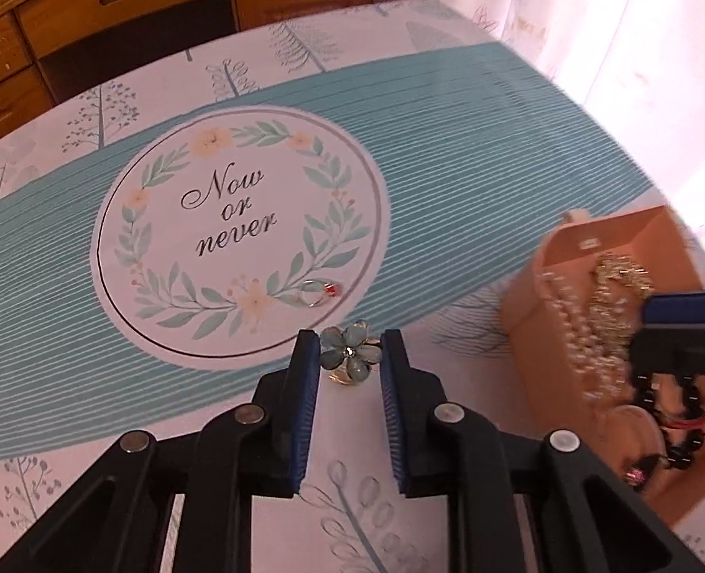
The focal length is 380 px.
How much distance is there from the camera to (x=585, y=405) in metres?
0.138

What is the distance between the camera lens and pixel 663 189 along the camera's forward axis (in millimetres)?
353

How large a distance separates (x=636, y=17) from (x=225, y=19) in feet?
2.648

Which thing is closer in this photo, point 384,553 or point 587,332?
point 384,553

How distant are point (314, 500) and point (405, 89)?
1.010ft

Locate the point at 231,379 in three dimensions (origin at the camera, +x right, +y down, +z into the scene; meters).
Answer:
(-0.063, 0.050, 0.190)

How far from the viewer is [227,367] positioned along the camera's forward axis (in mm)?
192

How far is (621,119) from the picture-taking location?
1.103 ft

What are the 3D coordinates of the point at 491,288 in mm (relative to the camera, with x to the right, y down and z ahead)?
(82, 3, 216)

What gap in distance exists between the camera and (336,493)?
0.167m

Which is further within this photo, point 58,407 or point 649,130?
point 649,130

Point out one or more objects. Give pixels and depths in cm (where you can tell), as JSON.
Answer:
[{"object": "red stone", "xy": [322, 292], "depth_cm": 21.3}, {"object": "teal striped cloth", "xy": [454, 125], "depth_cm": 27.5}, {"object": "pale blue flower ring", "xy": [350, 356]}]

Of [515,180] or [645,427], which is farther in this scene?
[515,180]

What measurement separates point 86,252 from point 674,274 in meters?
0.398

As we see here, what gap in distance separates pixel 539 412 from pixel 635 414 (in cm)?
6.4

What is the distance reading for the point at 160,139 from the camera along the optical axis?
26.2cm

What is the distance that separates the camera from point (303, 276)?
216 mm

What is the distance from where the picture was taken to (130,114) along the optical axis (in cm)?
27.6
